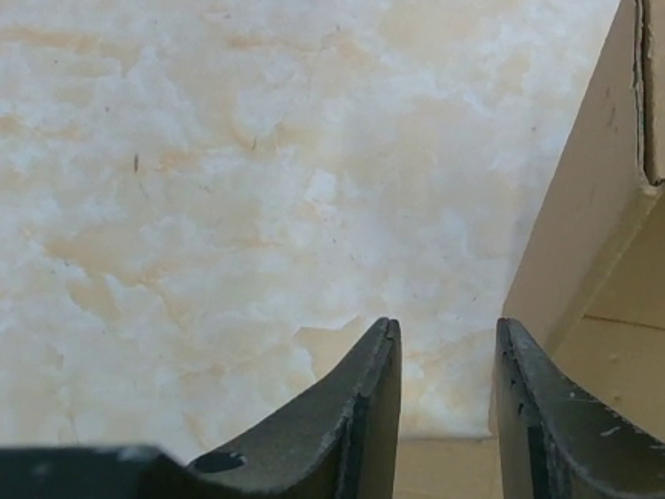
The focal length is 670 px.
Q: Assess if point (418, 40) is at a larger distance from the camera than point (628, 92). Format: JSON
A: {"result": true}
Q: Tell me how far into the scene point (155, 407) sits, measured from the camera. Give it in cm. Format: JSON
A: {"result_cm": 29.7}
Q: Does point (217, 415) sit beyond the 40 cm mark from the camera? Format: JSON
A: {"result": false}
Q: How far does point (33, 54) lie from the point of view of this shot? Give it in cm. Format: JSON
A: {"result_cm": 36.1}
